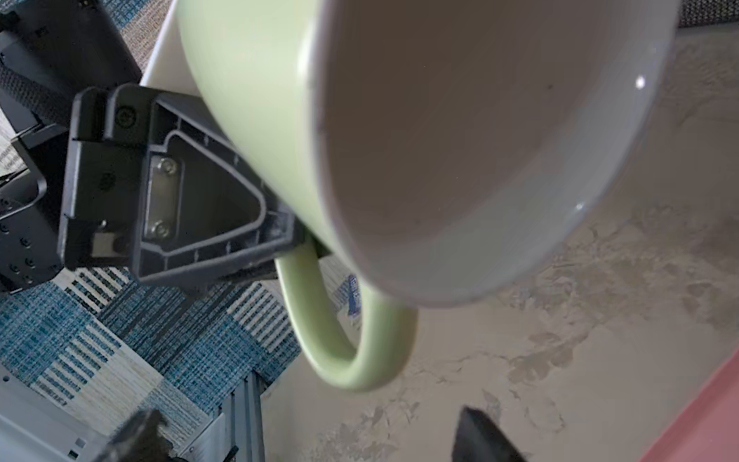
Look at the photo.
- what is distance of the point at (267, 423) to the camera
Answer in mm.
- Approximately 670mm
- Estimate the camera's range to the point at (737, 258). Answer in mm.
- Approximately 382mm
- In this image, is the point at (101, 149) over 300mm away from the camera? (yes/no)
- No
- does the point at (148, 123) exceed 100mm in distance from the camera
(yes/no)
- Yes
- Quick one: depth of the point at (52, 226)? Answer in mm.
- Approximately 237mm
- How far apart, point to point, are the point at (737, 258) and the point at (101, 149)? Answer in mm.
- Approximately 423mm
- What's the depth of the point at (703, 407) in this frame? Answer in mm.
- Approximately 332mm
